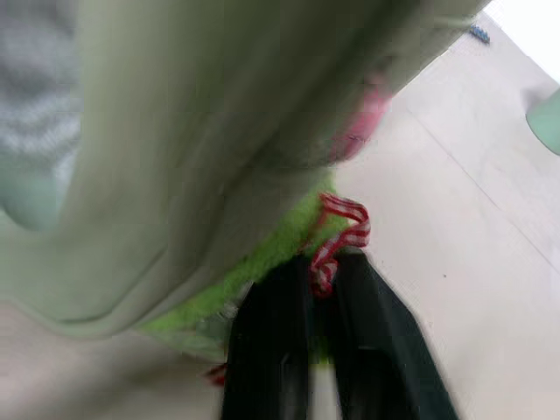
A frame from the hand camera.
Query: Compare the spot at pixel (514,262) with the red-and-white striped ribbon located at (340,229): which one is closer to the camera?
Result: the red-and-white striped ribbon located at (340,229)
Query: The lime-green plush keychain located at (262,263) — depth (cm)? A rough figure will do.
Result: approximately 8 centimeters
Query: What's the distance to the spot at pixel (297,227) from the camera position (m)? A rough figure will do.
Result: approximately 0.08 meters
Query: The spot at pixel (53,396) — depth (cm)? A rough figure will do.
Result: approximately 9 centimeters
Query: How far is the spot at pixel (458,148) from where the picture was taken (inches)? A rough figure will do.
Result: approximately 11 inches
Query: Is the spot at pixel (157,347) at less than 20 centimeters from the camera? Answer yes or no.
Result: yes
